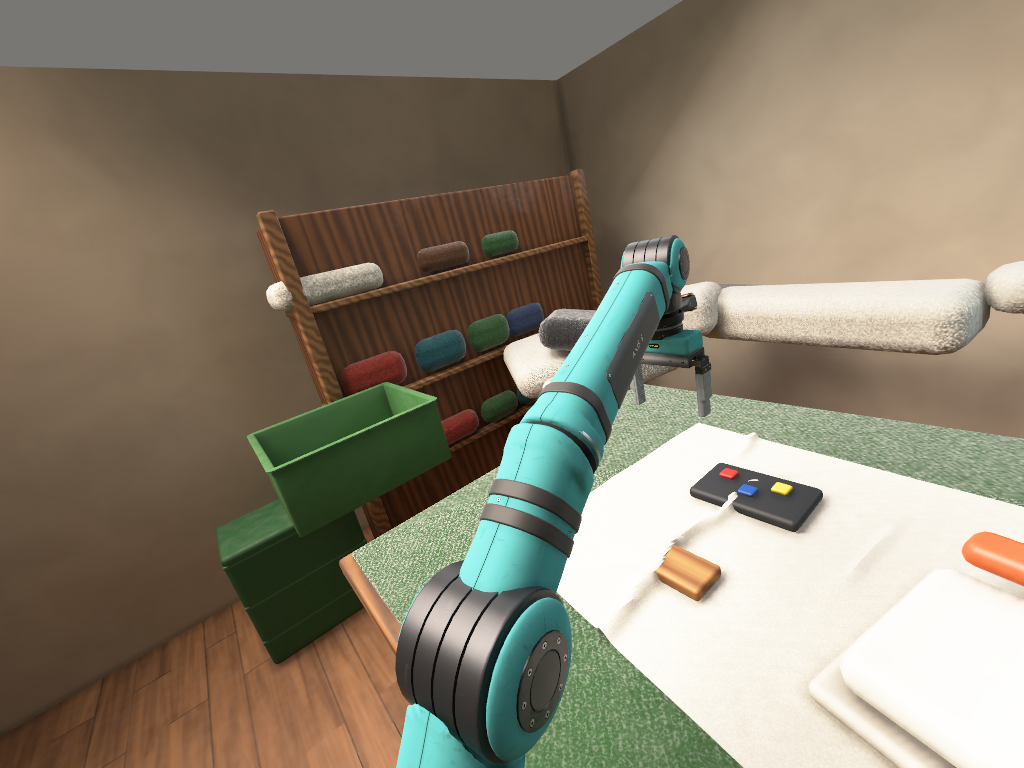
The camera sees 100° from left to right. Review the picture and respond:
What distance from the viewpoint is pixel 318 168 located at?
2209 millimetres

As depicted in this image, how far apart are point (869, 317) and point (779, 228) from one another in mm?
1060

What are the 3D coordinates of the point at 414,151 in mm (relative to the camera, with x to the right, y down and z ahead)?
(-565, -1346, 2498)

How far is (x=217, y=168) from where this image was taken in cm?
196.1

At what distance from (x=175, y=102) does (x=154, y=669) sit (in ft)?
8.134

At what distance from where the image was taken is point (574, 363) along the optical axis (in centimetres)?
47.4

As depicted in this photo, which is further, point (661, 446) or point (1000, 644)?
point (661, 446)

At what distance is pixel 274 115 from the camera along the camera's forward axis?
206.7 centimetres

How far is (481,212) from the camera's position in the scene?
2.188 meters

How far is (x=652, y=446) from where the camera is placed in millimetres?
1235

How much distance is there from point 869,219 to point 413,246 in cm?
213.2

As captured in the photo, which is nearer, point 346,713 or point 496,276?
point 346,713

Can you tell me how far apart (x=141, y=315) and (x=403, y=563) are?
1.758 meters

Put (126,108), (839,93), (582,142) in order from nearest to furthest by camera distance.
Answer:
(126,108), (839,93), (582,142)

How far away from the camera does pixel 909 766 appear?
46.0 cm

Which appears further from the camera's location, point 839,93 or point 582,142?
point 582,142

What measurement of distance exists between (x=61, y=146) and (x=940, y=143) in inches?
137.43

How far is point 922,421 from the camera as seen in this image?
84.16 inches

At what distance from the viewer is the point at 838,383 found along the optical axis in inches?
93.06

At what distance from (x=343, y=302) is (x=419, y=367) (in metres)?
0.464

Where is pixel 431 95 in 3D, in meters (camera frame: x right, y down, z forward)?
(-0.470, -1.684, 2.519)

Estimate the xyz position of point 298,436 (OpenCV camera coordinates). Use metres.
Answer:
(-0.844, 0.207, 1.705)

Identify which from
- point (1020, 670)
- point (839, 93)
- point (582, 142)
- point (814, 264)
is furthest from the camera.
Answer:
point (582, 142)
